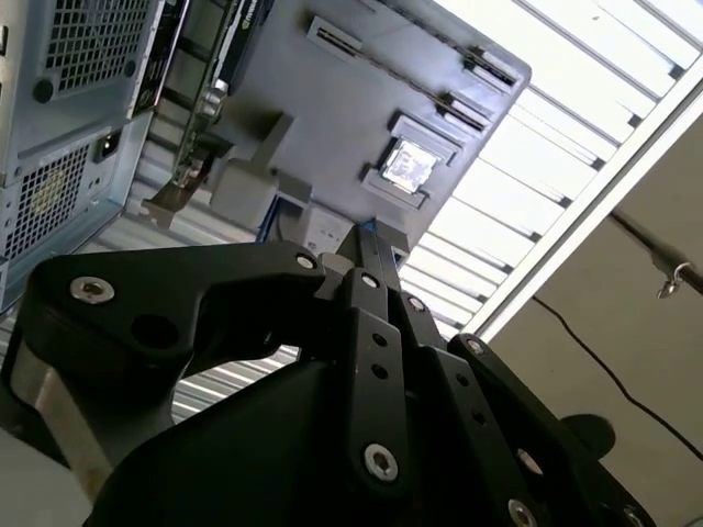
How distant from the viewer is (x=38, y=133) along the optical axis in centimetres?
19.8

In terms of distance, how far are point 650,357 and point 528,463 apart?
185.8cm

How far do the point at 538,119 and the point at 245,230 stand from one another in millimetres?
265

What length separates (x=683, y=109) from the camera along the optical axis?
1.103ft

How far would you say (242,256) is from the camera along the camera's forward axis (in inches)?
4.01

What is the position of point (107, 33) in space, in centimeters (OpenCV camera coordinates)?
(-12.2, -11.5, 21.5)

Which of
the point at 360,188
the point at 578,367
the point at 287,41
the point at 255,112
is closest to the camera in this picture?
the point at 287,41

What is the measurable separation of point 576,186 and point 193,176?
310mm

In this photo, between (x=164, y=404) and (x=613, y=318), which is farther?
(x=613, y=318)

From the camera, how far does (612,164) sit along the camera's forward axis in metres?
0.359

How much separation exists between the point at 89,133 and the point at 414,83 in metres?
0.218

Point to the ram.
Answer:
(368, 227)

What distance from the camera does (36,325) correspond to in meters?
0.065

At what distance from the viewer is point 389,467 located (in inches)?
2.44

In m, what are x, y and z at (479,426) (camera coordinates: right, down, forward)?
(0.023, 0.030, 0.079)

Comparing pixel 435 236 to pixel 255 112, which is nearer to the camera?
pixel 255 112

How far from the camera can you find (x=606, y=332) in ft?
4.968

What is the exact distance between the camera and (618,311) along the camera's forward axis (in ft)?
4.804
